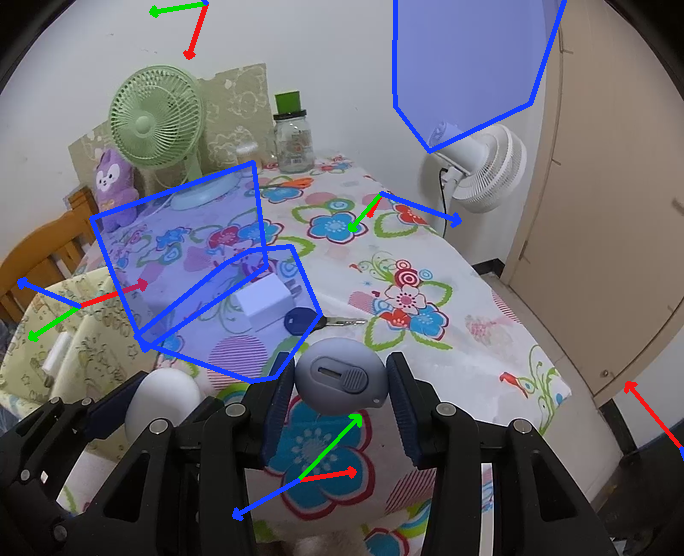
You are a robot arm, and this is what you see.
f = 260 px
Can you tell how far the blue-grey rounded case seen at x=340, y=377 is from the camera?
112 millimetres
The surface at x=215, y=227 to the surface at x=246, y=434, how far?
394 millimetres
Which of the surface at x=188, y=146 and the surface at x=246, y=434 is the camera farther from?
The surface at x=188, y=146
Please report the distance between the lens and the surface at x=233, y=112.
497 millimetres
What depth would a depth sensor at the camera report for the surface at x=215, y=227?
388 millimetres
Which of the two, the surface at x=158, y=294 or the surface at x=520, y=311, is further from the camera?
The surface at x=520, y=311
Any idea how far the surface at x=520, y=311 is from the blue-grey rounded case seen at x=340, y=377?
1353 millimetres
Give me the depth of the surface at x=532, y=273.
1022 millimetres
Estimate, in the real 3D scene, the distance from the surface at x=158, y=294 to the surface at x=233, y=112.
494 millimetres
